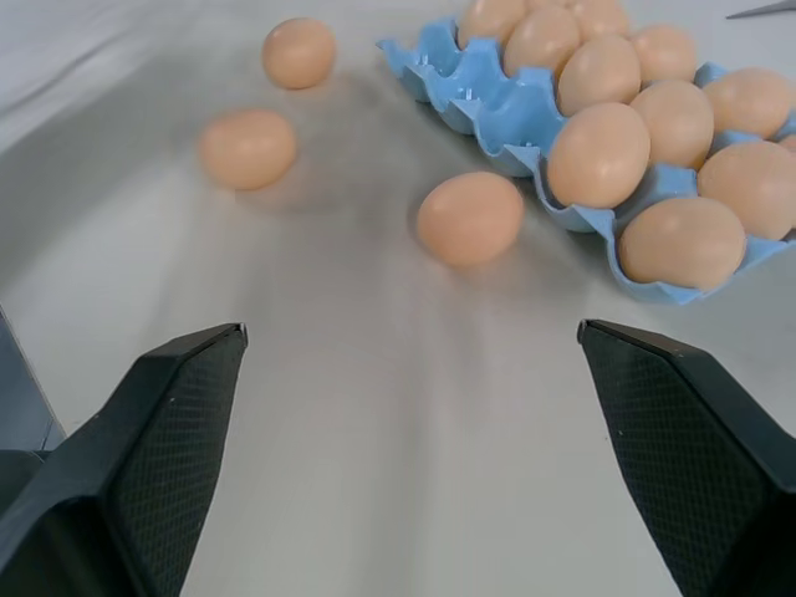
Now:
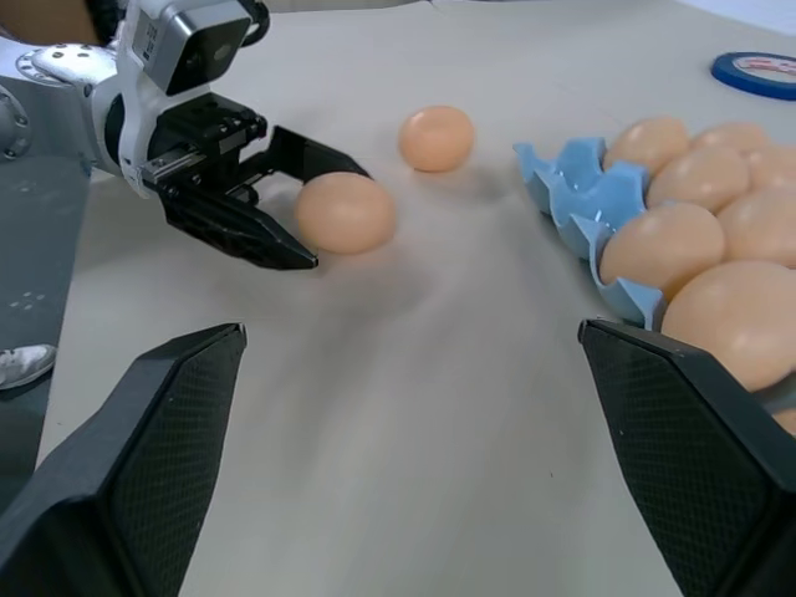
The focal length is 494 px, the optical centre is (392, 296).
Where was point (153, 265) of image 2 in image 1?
[74, 253]
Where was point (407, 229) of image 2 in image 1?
[306, 149]
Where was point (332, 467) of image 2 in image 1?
[330, 364]
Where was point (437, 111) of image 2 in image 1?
[293, 24]
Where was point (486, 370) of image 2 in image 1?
[422, 249]
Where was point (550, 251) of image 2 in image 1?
[437, 135]
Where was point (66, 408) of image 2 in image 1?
[65, 405]
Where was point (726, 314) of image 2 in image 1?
[591, 148]
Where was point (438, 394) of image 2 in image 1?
[391, 281]
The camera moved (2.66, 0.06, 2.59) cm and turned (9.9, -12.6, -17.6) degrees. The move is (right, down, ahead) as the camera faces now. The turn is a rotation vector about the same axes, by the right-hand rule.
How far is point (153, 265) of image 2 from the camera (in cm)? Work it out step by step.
Match in image 1: (74, 253)
Lens distortion: small
With the camera's turn undone = (74, 253) rotated by (-9.9, 12.6, 17.6) degrees = (224, 269)
Disparity in x = 224 - 153 = 71 px
Pixels from centre = 224 - 392 = -168 px
Depth = (focal length * move right - pixels from centre * move ahead) / disparity = (494 * 2.66 - (-168) * 2.59) / 71 = (1314.04 - (-435.12)) / 71 = 1749.16 / 71 = 24.6 cm
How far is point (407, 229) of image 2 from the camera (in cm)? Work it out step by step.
Match in image 1: (306, 149)
Lens distortion: small
With the camera's turn undone = (306, 149) rotated by (-9.9, 12.6, 17.6) degrees = (449, 236)
Disparity in x = 449 - 407 = 42 px
Pixels from centre = 449 - 392 = 57 px
Depth = (focal length * move right - pixels from centre * move ahead) / disparity = (494 * 2.66 - 57 * 2.59) / 42 = (1314.04 - 147.63) / 42 = 1166.41 / 42 = 27.8 cm
